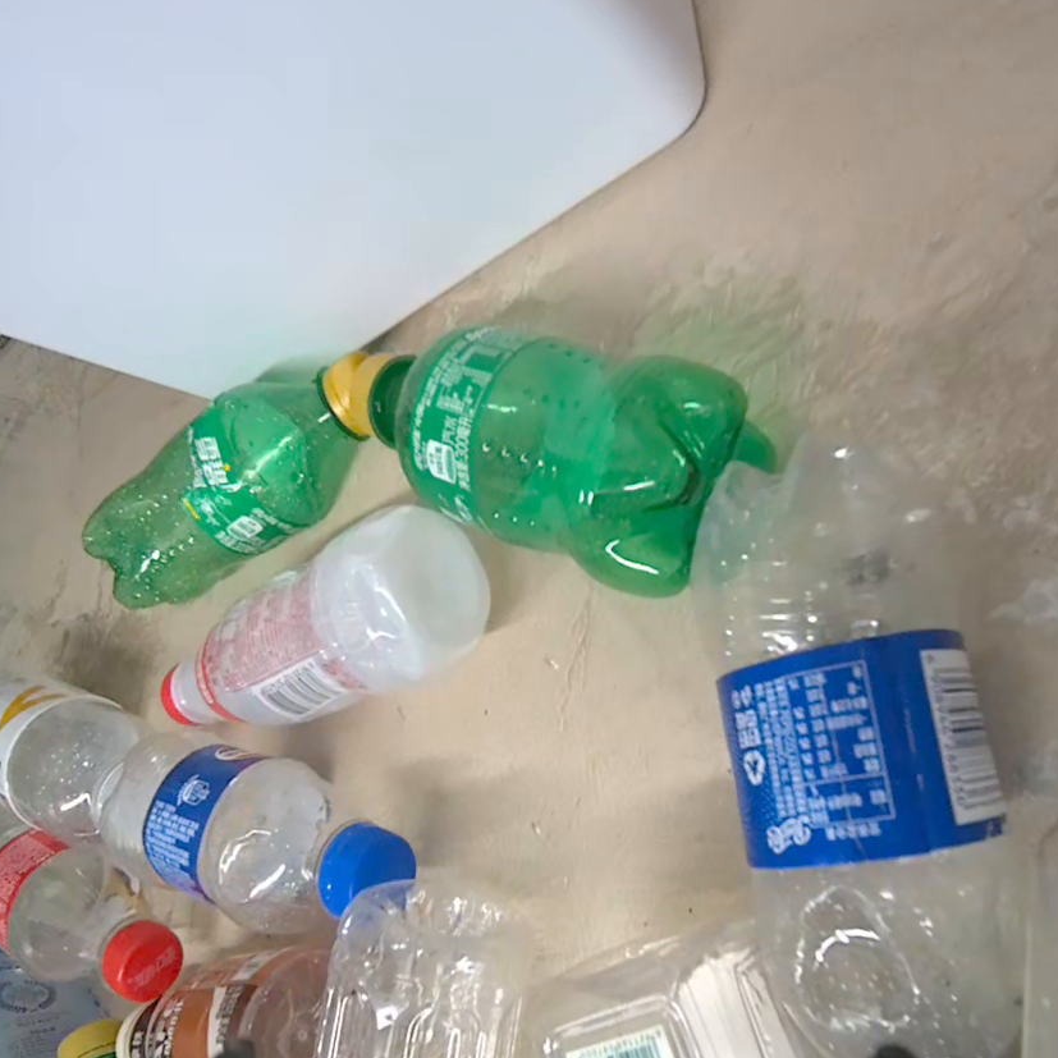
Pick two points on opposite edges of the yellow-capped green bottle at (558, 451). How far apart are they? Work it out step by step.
Actual size ≈ 5.5 cm
Endpoints: (518, 544), (599, 357)
Size in the image = √((599 − 518)² + (544 − 357)²) = 204 px
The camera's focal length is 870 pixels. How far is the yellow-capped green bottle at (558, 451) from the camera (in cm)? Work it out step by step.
Depth = focal length × actual size ÷ size in the image = 870 × 5.5 ÷ 204 = 23.5 cm
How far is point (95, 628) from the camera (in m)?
0.534
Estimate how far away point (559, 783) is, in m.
0.289
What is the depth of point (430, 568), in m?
0.278
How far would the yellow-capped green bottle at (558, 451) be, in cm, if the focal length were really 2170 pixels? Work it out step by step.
Depth = focal length × actual size ÷ size in the image = 2170 × 5.5 ÷ 204 = 58.5 cm
